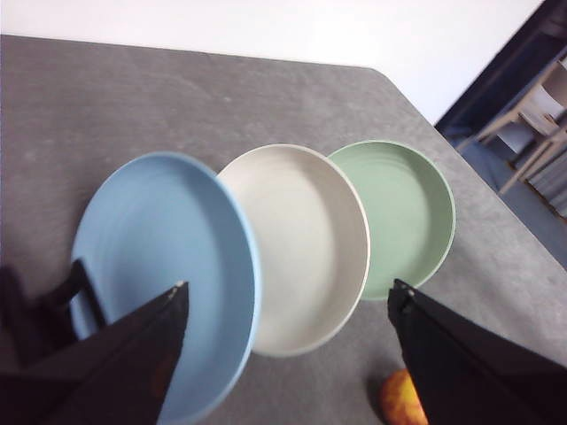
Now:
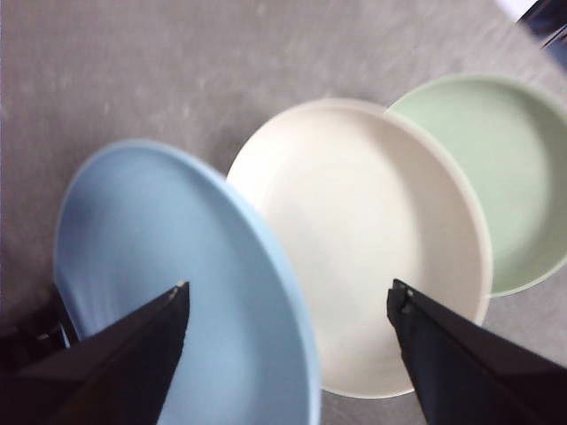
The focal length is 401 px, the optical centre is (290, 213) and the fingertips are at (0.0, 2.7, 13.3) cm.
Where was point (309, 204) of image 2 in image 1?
[261, 220]
